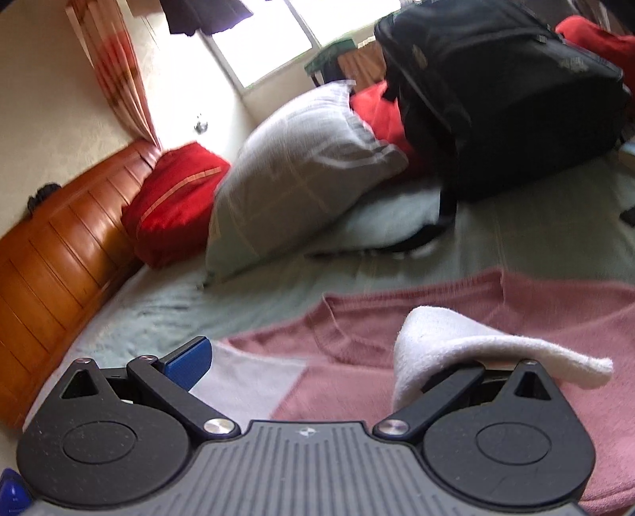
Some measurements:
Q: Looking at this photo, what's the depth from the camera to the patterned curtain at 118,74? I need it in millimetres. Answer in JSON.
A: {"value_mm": 1091}
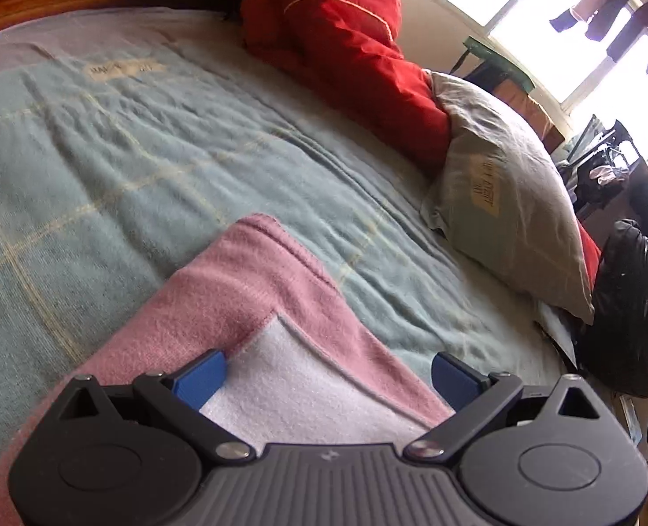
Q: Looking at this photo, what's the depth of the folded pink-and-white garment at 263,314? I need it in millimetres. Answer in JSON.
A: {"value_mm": 159}
